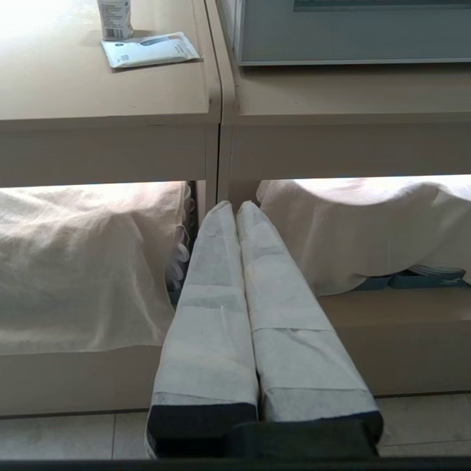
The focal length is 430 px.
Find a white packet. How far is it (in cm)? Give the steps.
Location: (167, 48)
Edge pixels: (106, 55), (192, 45)
Apparent span = sqrt((192 - 106)**2 + (55 - 45)**2) = 87 px
Real span ~ 12.0 cm
Distance from the camera = focal length * real span / apparent span = 430 * 12.0 / 87 = 59.3 cm
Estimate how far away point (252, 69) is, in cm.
56.3
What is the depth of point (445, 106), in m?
0.505
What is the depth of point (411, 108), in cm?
50.2
